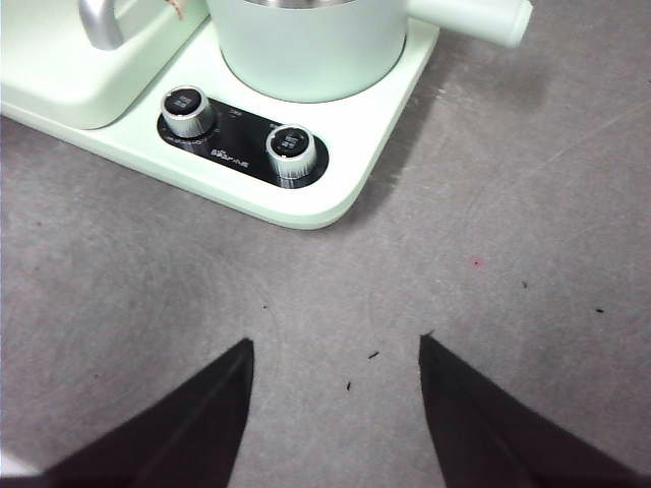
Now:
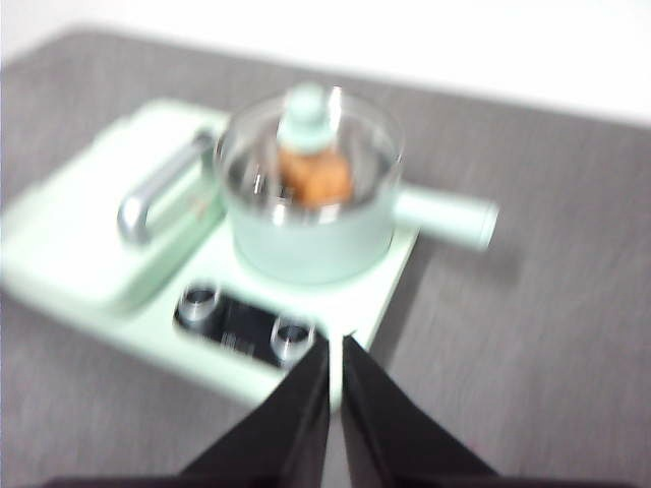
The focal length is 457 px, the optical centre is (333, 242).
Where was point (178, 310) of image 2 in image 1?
[162, 116]
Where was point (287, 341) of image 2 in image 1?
[284, 156]
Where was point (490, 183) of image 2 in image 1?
out of view
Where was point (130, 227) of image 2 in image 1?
[96, 12]
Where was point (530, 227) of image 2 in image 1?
[565, 39]
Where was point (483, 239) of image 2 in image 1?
[516, 32]
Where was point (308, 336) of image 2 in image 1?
[307, 148]
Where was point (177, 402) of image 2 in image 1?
[172, 219]
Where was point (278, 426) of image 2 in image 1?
on the gripper
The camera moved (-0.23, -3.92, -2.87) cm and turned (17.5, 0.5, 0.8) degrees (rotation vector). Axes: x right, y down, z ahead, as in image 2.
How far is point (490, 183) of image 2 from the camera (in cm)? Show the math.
In image 1: out of view, so can't triangulate
Estimated depth ~ 57.0 cm
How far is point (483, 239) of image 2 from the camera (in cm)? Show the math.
In image 1: (516, 32)
Lens distortion: small
With the camera's turn undone = (516, 32) rotated by (-17.5, -0.5, -0.8) degrees = (494, 183)
Parallax in y = 183 - 239 = -56 px
Pixels from centre = 183 - 242 = -59 px
Depth = (focal length * move down - pixels from centre * move ahead) / parallax = (457 * (-3.92) - (-59) * (-2.87)) / (-56) = (-1791.44 - 169.33) / (-56) = -1960.77 / (-56) = 35.0 cm
